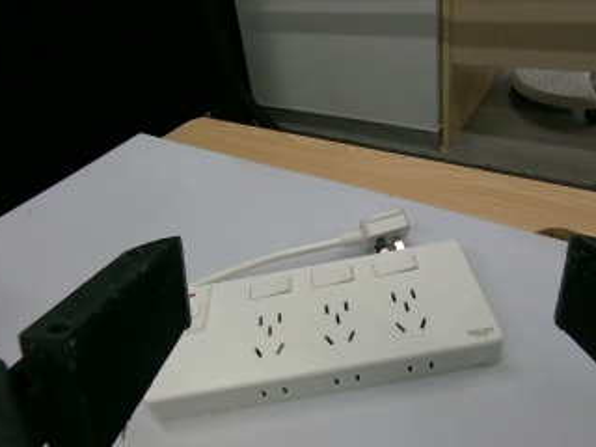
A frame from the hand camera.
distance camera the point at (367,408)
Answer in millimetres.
Roughly 231 millimetres.
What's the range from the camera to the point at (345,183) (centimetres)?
About 44.2 centimetres.
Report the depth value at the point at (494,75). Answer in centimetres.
Its depth is about 185.9 centimetres.
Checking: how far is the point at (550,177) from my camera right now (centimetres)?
About 127.8 centimetres.
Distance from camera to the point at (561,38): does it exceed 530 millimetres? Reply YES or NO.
YES
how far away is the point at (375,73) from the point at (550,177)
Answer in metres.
approx 0.719 metres
